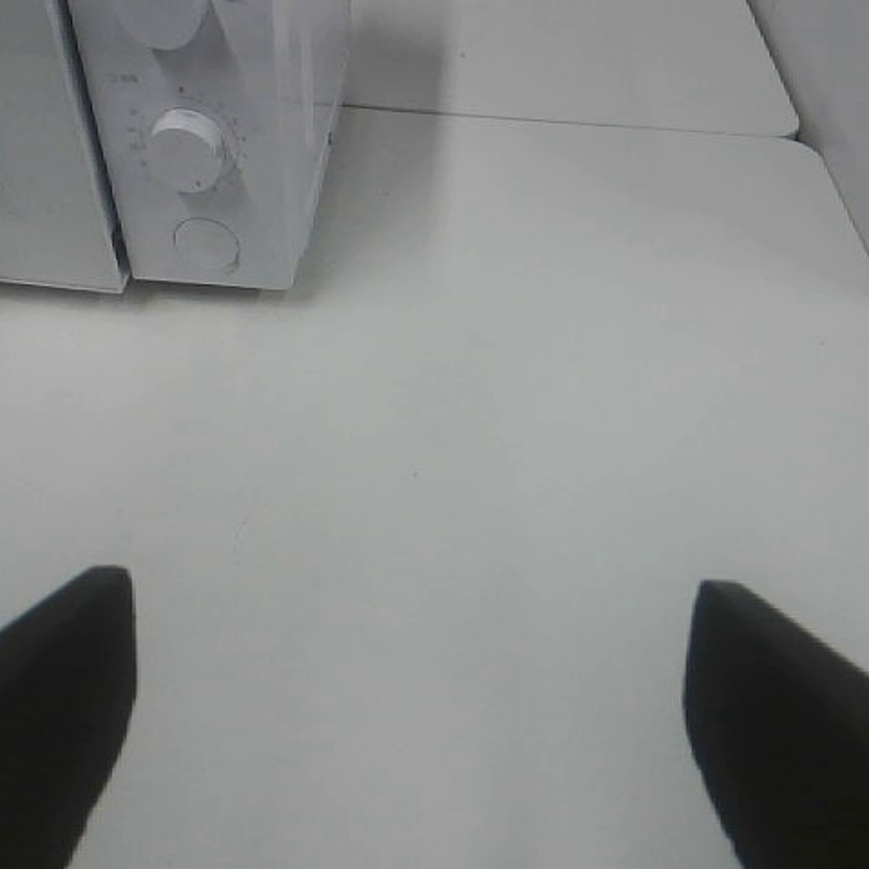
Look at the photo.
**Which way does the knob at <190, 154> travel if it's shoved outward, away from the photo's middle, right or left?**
Left

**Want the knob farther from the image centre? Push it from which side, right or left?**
Right

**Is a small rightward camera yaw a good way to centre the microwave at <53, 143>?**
No

